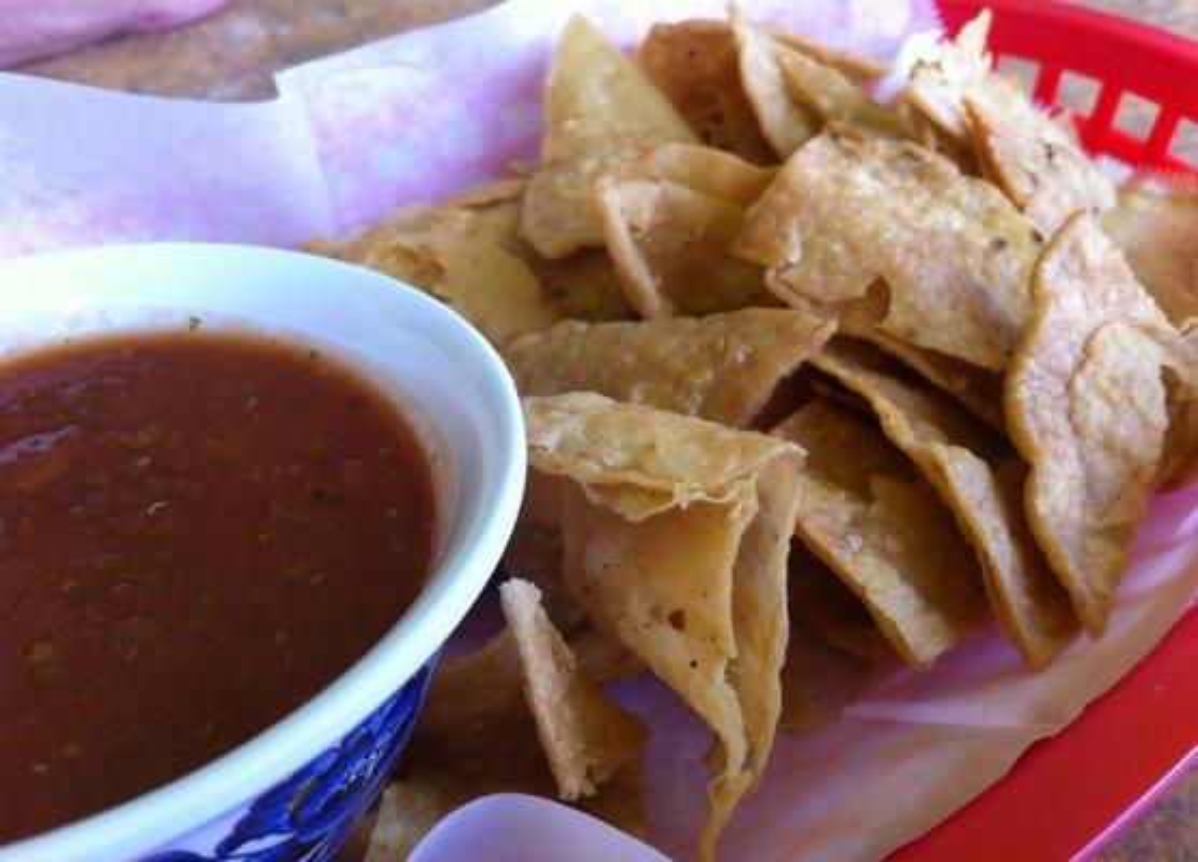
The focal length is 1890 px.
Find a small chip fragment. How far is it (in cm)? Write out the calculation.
Location: (673, 360)
Edges: (509, 365), (819, 348)
Span in the image = √((819 − 509)² + (365 − 348)²) = 310 px
Physical span ≈ 5.1 cm
Depth = focal length × physical span ÷ span in the image = 1890 × 5.1 ÷ 310 = 31.1 cm
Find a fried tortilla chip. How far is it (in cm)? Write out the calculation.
Location: (1087, 412)
Edges: (1082, 214), (1095, 636)
Span in the image = √((1095 − 1082)² + (636 − 214)²) = 422 px
Physical span ≈ 6.9 cm
Depth = focal length × physical span ÷ span in the image = 1890 × 6.9 ÷ 422 = 30.9 cm
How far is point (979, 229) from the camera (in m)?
0.325
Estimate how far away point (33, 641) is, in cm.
24.6
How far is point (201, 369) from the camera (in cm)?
28.7
